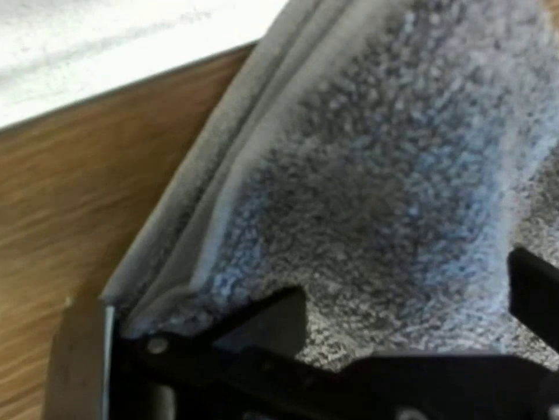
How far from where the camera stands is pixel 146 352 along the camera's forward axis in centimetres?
9.7

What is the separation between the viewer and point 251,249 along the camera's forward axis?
5.18 inches

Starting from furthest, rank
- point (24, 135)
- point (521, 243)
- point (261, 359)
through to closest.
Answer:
1. point (521, 243)
2. point (24, 135)
3. point (261, 359)

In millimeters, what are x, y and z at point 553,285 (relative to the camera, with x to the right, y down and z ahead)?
(84, 23, 124)

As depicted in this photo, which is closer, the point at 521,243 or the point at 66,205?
the point at 66,205

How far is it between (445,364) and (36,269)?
0.119m

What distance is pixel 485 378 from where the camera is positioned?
3.45 inches

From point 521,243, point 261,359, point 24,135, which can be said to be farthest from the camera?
point 521,243

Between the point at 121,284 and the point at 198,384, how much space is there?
54mm

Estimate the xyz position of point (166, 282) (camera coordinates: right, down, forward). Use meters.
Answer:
(-0.034, 0.022, 0.133)

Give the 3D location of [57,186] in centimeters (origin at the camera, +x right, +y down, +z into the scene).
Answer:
(-6.3, -0.7, 12.9)

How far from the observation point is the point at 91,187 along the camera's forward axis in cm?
13.1

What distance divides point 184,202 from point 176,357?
4.8 cm

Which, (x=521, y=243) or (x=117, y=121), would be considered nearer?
(x=117, y=121)

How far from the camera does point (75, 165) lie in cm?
12.9

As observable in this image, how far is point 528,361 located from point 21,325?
14.5cm

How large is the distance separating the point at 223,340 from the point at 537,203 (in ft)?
0.416

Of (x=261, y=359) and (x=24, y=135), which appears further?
(x=24, y=135)

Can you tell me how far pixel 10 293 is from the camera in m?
0.137

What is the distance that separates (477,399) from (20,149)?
130mm

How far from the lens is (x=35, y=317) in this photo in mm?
141

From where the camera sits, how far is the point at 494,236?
0.142 m

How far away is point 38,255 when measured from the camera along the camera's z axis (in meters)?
0.135
